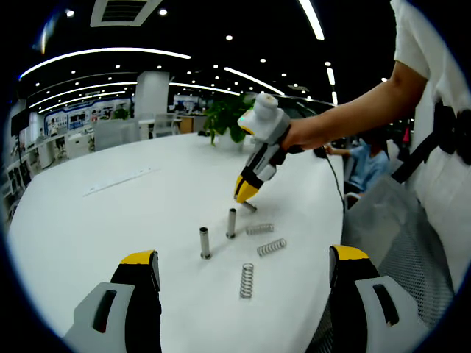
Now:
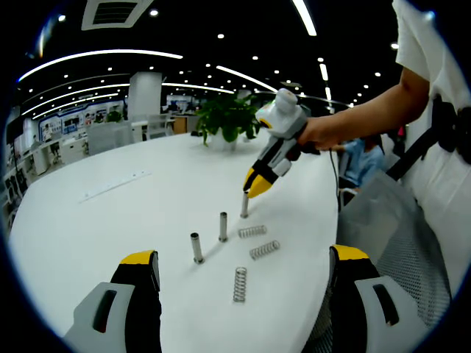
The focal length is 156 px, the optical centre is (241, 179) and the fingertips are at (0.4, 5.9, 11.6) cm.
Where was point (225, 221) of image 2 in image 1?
[234, 218]
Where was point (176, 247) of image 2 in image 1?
[183, 243]
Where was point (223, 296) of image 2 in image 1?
[229, 292]
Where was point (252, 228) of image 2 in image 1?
[259, 226]
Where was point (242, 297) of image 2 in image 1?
[248, 293]
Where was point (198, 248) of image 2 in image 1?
[206, 243]
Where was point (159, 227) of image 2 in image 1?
[165, 223]
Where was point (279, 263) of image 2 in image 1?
[286, 261]
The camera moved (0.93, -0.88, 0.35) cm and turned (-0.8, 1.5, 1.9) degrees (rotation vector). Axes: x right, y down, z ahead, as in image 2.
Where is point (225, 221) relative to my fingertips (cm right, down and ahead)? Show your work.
Match in image 1: (234, 218)
Lens distortion: small
With the camera's turn undone = (234, 218) rotated by (0.8, -1.5, -1.9) degrees = (231, 216)
Shift in x = 231 - 225 = 6 px, too small to triangulate
Depth by eye: about 24.4 cm
Right of the camera: about -2.5 cm
Down from the camera: about 6.8 cm
From the fingertips = (right, down, depth) - fingertips = (-2.5, 6.8, 24.4) - (0.4, 5.9, 11.6) = (-2.9, 0.9, 12.8) cm
Between the fingers? no
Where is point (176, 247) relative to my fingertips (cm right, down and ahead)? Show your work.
Match in image 1: (183, 243)
Lens distortion: too large to triangulate
Depth by eye: about 23.4 cm
Right of the camera: about -11.1 cm
Down from the camera: about 11.6 cm
From the fingertips = (right, down, depth) - fingertips = (-11.1, 11.6, 23.4) - (0.4, 5.9, 11.6) = (-11.5, 5.7, 11.8) cm
Between the fingers? no
